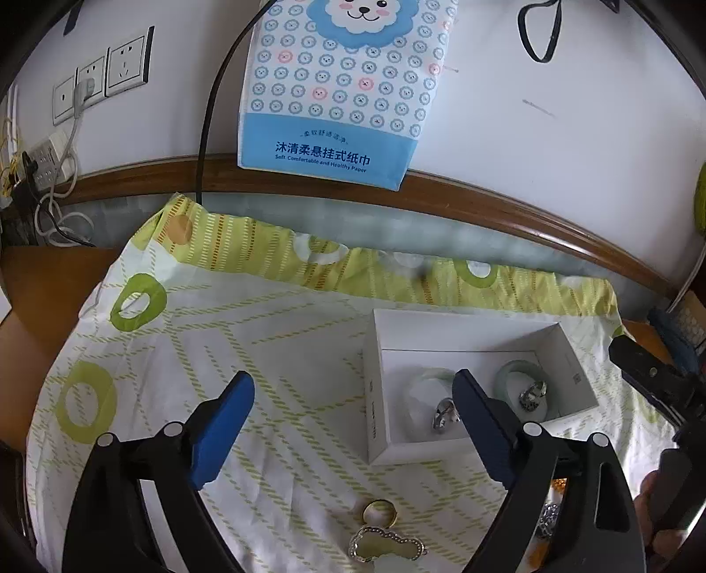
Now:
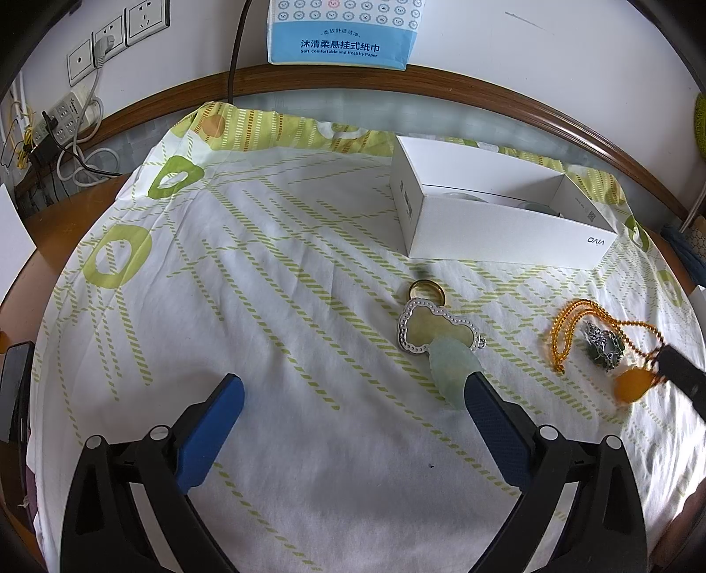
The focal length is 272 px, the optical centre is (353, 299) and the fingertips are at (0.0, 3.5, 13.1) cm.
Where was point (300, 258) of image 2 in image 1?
[261, 464]
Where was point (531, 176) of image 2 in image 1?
[517, 332]
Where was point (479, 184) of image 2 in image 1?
[459, 345]
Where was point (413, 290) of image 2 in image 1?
[367, 508]
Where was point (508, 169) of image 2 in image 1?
[491, 329]
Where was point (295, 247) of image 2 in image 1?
[256, 447]
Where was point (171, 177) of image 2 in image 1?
[133, 300]
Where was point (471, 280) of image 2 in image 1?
[429, 485]
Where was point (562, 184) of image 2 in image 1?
[552, 335]
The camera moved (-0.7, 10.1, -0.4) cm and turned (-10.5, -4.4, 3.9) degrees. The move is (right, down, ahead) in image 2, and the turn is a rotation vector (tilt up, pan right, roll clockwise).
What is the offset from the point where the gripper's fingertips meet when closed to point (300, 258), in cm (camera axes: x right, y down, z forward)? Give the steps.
Same point in image 1: (261, 464)
Lens distortion: too large to triangulate
Estimated depth ≈ 15.9 cm
Right of the camera = (x - centre x) × depth / focal length = (300 - 353) × 15.9 / 272 = -3.1 cm
Down from the camera = (y - centre y) × depth / focal length = (258 - 299) × 15.9 / 272 = -2.4 cm
From the fingertips = (right, down, depth) - fingertips = (-3.1, -2.4, 15.9) - (0.0, 3.5, 13.1) = (-3.1, -5.9, 2.8) cm
Between the fingers? no
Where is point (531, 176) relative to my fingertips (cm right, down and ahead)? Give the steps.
Same point in image 1: (517, 332)
Lens distortion: too large to triangulate
Estimated depth ≈ 20.1 cm
Right of the camera ≈ 17.1 cm
Down from the camera ≈ -11.8 cm
From the fingertips = (right, down, depth) - fingertips = (17.1, -11.8, 20.1) - (0.0, 3.5, 13.1) = (17.1, -15.3, 7.0) cm
Between the fingers? no
